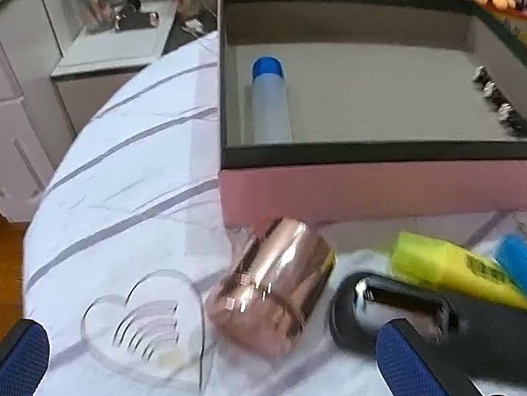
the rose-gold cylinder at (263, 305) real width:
0.041 meters.
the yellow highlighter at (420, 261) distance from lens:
0.190 meters.
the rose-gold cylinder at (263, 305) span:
0.062 meters.
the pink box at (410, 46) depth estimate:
0.345 meters.
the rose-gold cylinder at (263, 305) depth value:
0.158 meters.
